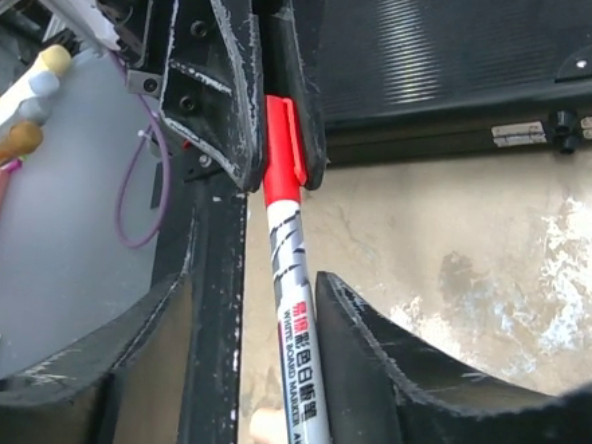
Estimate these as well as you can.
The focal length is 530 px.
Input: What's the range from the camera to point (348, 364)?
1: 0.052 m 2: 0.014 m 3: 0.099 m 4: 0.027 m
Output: 3
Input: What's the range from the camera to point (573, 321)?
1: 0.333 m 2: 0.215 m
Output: 1
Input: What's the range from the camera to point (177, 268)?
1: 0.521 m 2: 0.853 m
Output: 1
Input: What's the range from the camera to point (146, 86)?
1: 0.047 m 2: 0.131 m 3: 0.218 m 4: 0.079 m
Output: 3
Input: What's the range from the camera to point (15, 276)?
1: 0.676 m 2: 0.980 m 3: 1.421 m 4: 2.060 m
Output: 1
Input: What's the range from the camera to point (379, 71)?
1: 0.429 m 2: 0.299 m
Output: 1
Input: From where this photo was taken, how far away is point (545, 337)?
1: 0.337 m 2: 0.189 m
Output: 1
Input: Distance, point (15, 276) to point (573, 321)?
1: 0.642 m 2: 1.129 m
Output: 1
